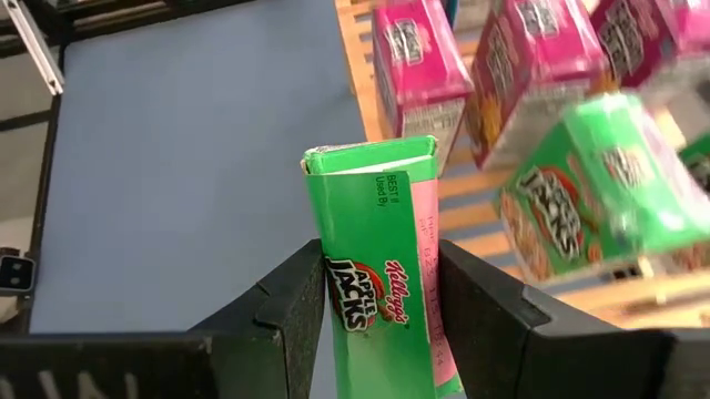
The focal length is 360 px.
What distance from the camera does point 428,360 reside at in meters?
0.096

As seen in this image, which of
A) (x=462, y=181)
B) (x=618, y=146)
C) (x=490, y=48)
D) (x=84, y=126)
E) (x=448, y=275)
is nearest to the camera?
(x=448, y=275)

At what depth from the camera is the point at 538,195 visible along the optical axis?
0.219 m

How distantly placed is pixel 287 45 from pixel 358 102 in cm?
31.9

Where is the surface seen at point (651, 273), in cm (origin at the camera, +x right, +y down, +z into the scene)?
(22.4, 5.6, 26.7)

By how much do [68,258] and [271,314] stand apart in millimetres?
581

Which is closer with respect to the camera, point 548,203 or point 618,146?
point 618,146

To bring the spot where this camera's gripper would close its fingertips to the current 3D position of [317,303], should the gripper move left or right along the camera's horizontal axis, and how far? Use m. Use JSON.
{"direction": "left", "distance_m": 0.019}

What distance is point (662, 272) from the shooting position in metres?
0.267

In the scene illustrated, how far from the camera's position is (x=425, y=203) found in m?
0.092

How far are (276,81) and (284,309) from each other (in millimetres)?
553

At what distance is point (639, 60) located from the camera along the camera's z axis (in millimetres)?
215

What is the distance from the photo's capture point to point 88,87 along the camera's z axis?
23.71 inches

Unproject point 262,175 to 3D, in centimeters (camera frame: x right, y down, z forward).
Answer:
(-12.8, -3.3, 51.3)

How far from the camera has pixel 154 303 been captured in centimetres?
46.5

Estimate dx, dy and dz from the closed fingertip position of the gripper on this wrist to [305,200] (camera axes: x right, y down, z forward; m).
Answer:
(-0.074, -0.017, 0.386)

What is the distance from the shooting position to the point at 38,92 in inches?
24.03

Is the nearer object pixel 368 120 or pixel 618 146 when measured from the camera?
pixel 618 146

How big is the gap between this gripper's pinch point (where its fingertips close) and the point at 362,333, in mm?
23

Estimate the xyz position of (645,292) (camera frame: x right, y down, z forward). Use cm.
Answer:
(21.5, 6.9, 26.3)

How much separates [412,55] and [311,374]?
6.73 inches

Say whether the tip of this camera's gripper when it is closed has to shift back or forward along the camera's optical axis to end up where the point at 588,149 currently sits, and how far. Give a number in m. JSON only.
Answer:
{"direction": "forward", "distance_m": 0.059}

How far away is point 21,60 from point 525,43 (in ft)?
2.731

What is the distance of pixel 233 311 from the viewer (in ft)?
0.212

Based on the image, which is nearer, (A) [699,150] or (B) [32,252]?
(A) [699,150]

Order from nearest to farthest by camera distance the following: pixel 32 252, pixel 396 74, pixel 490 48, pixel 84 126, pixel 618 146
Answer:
pixel 618 146, pixel 396 74, pixel 490 48, pixel 32 252, pixel 84 126
